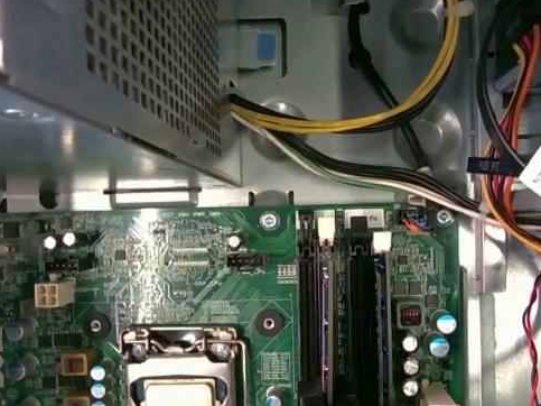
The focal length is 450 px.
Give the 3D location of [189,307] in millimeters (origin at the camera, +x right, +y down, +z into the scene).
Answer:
(-34, 45, 190)

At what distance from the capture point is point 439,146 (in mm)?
191

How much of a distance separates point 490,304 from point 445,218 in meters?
0.045

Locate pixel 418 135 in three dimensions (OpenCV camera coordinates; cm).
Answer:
(6.5, -3.0, 19.2)

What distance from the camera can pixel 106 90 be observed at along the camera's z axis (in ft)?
0.246

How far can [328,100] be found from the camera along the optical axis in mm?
197

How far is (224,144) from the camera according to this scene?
0.556ft

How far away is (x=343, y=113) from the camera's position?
0.196 m

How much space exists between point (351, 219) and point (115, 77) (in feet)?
0.378

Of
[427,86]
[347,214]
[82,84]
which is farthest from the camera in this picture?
[347,214]

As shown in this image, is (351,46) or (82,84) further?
(351,46)

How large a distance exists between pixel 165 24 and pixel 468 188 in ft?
0.453

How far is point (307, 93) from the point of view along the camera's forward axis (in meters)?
0.199

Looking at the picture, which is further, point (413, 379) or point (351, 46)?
point (351, 46)

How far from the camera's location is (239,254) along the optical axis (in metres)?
0.186

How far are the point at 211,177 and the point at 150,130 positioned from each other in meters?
0.063

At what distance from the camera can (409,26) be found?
0.195 m

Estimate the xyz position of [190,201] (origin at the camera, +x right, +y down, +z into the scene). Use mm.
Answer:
(-34, -1, 196)

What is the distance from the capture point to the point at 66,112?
0.210ft

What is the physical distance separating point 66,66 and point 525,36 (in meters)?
0.142

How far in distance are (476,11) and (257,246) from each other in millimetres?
137

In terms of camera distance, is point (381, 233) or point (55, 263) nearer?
point (381, 233)

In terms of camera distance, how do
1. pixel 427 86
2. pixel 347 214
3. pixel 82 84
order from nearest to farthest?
pixel 82 84
pixel 427 86
pixel 347 214
